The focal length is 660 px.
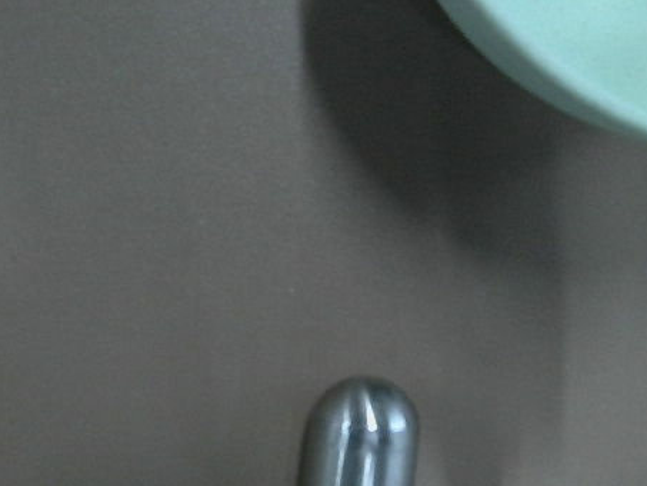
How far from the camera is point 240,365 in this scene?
157 millimetres

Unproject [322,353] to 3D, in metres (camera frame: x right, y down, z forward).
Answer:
(0.000, 0.027, 0.159)

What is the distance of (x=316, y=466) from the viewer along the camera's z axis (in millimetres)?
152

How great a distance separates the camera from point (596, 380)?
0.541ft

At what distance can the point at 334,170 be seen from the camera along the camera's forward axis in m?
0.16

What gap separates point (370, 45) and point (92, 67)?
64 mm

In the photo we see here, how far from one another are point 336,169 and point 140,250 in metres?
0.05

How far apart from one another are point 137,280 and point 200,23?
0.200 ft

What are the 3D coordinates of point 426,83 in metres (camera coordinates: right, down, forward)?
(0.024, -0.037, 0.157)

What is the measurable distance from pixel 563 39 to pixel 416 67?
3.2cm

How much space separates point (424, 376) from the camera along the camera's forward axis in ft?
0.53

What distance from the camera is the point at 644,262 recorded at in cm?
16.4

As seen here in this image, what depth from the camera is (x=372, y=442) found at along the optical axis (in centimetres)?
15.0

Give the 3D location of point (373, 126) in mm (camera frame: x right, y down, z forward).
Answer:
(12, -27, 156)

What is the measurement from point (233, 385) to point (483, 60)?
97mm

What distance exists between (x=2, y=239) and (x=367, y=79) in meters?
0.09

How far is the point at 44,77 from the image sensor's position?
150mm

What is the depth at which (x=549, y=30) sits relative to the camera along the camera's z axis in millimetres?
144
